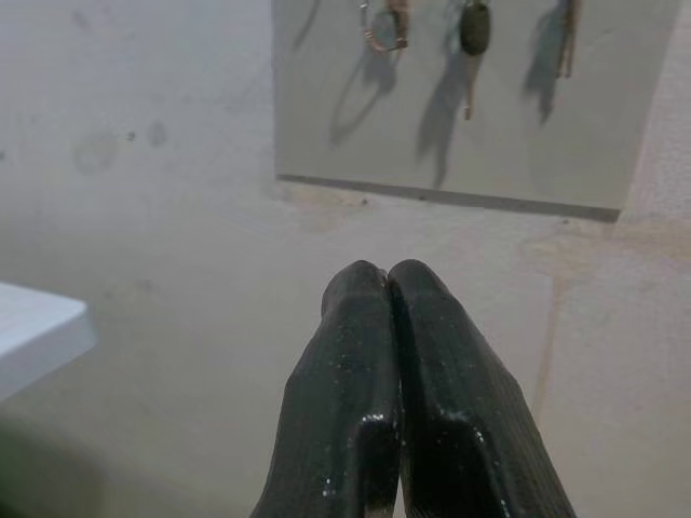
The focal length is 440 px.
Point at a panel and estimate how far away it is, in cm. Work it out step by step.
Position in the image: (475, 120)
Endpoints: (274, 111), (648, 111)
Size in the image = 648 − 274 = 374 px
True size ≈ 29.3 cm
Depth = focal length × true size / size in the image = 440 × 29.3 / 374 = 34.5 cm
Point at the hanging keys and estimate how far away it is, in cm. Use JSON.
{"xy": [471, 31], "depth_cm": 30.4}
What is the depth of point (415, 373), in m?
0.06
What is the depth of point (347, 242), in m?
0.42
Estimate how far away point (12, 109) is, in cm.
53.1
